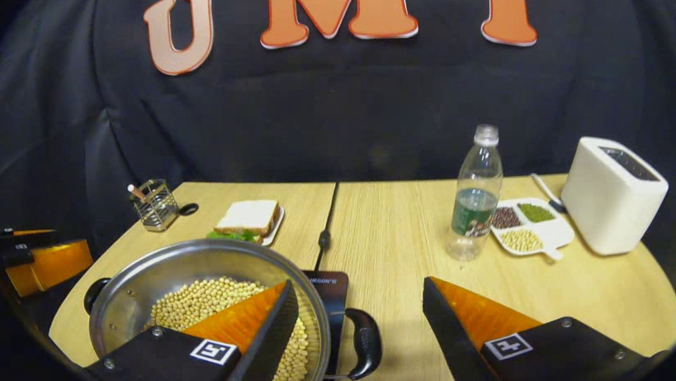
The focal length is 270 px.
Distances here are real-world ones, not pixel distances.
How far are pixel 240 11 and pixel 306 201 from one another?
489 mm

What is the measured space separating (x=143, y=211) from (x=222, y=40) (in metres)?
0.446

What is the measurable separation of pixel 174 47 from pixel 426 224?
27.85 inches

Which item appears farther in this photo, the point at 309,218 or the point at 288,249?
the point at 309,218

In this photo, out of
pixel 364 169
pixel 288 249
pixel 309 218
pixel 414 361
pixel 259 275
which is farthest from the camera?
pixel 364 169

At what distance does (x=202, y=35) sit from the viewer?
431 mm

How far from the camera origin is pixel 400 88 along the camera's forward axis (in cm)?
49.1

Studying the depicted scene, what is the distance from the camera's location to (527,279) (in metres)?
0.271

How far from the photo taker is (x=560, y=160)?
0.525m

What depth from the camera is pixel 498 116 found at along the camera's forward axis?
49.4cm

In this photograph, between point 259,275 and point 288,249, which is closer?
point 259,275

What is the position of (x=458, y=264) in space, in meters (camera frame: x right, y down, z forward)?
(0.168, 0.123, 0.329)

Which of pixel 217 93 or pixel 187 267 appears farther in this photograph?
pixel 217 93

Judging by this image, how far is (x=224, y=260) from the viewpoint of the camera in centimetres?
28.4

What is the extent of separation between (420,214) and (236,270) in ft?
1.046

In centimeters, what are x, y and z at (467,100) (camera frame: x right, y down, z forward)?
(28.1, -21.9, 48.7)

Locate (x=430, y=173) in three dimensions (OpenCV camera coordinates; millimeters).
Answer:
(221, -45, 597)

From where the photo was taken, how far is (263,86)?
0.506 meters

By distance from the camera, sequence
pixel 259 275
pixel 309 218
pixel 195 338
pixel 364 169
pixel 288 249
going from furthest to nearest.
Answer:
pixel 364 169 > pixel 309 218 > pixel 288 249 > pixel 259 275 > pixel 195 338

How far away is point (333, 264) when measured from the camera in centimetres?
36.4

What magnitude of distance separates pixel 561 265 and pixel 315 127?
21.95 inches

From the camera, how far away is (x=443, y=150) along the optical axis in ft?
1.833

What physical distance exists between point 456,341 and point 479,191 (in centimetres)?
23.5
